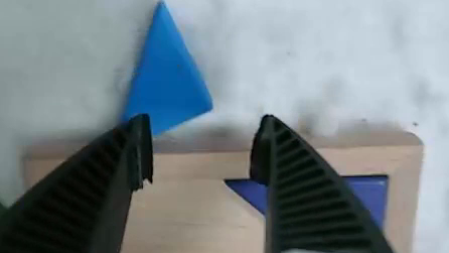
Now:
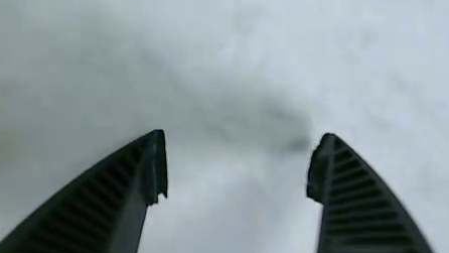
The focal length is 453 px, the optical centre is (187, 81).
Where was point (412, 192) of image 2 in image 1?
out of view
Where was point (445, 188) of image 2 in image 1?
out of view
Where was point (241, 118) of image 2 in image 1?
out of view
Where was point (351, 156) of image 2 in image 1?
on the gripper
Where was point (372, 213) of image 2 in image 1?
on the gripper
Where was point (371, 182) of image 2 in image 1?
on the gripper
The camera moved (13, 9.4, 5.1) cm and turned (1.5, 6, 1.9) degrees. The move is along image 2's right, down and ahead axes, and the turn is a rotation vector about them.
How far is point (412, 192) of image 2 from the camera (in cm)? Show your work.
Match in image 1: out of view, so can't triangulate
Estimated depth ≈ 13.9 cm
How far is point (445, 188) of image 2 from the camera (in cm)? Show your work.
Match in image 1: out of view, so can't triangulate
Estimated depth ≈ 13.9 cm
